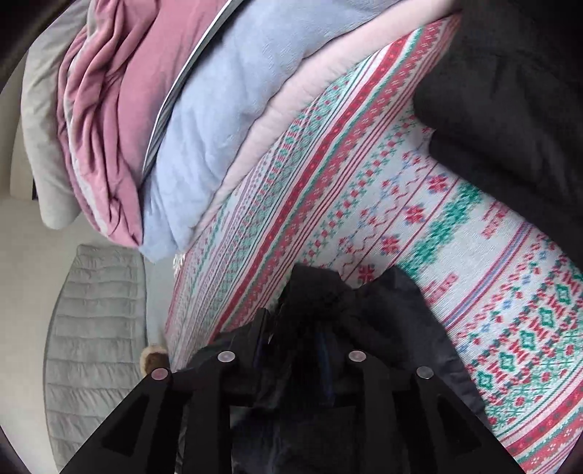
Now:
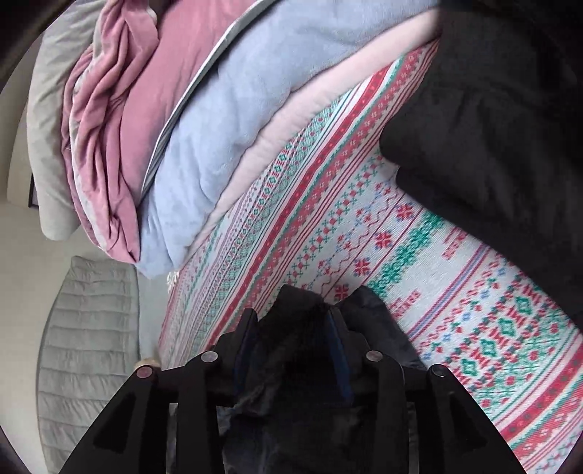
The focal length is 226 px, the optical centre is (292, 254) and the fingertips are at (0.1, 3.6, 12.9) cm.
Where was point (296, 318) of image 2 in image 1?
[312, 304]
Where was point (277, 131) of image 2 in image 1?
[288, 100]
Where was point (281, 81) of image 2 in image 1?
[292, 46]
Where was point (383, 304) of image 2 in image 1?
[417, 288]
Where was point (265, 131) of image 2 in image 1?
[274, 101]
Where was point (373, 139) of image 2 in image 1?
[396, 107]
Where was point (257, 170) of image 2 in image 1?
[267, 143]
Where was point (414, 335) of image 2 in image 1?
[450, 324]
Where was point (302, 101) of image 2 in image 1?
[315, 68]
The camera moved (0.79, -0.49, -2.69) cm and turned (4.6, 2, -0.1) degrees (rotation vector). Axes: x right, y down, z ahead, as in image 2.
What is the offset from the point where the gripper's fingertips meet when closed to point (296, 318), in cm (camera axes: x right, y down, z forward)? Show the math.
Match in image 1: (312, 304)
Lens distortion: small
Without the rotation = (312, 304) rotated by (-4.6, -2, 0.1) degrees = (304, 323)
Disparity in x = 304 − 296 = 8 px, too small to triangulate
Depth by eye ≈ 14.7 cm
Right of the camera = (x − centre x) × depth ÷ focal length = (296 − 292) × 14.7 ÷ 226 = 0.3 cm
Down from the camera = (y − centre y) × depth ÷ focal length = (318 − 254) × 14.7 ÷ 226 = 4.2 cm
From the fingertips = (right, down, depth) − fingertips = (0.3, 4.2, 14.7) − (0.1, 3.6, 12.9) = (0.2, 0.6, 1.8) cm
Is that point where the fingertips would close? no
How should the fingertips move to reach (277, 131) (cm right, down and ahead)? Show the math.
Match in image 1: (288, 100)
Lens distortion: too large to triangulate
Depth by eye ≈ 27.8 cm
Right of the camera ≈ -2.1 cm
Down from the camera ≈ -17.0 cm
From the fingertips = (right, down, depth) − fingertips = (-2.1, -17.0, 27.8) − (0.1, 3.6, 12.9) = (-2.2, -20.6, 14.9) cm
Is that point where the fingertips would close? no
